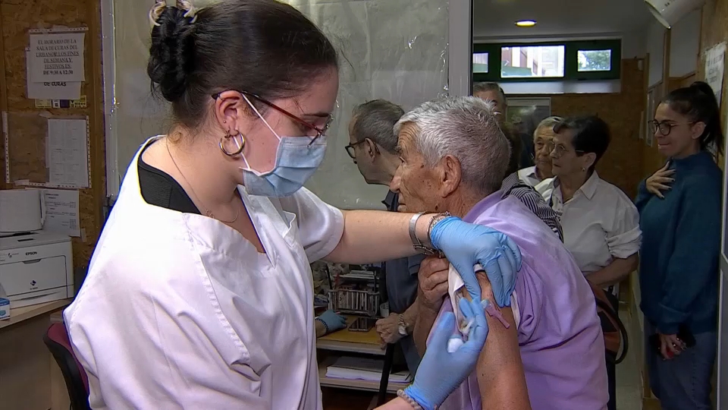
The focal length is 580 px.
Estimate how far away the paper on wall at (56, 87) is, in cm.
276.6
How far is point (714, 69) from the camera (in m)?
2.52
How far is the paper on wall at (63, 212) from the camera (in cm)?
282.0
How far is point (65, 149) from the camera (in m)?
2.77
